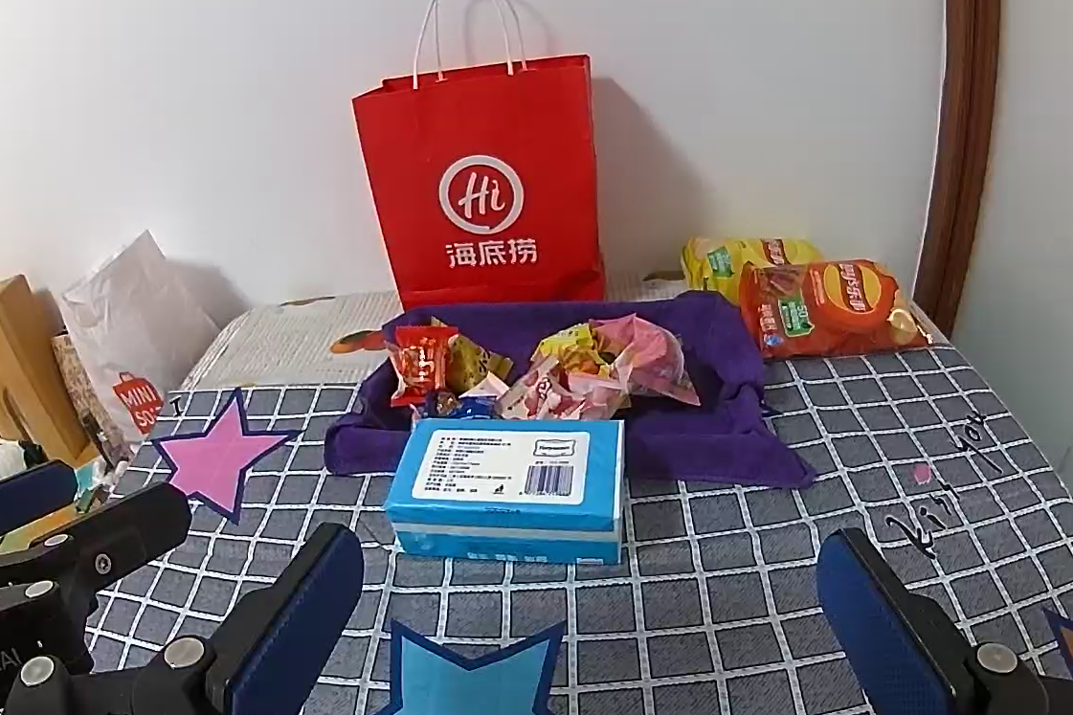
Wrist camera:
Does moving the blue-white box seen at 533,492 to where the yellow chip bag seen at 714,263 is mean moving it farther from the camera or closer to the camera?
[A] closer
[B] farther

B

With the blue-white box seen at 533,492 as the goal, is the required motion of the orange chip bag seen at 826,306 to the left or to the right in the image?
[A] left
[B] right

A

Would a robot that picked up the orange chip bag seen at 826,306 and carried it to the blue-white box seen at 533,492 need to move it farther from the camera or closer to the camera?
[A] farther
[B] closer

B

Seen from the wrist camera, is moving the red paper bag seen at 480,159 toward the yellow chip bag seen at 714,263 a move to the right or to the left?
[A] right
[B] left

A

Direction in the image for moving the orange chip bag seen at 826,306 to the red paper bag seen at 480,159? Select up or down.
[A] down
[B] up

B

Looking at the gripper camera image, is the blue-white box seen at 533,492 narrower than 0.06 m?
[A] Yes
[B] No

B

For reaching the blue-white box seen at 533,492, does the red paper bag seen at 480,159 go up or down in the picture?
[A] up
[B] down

B

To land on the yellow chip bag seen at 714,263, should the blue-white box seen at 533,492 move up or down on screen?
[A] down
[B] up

B

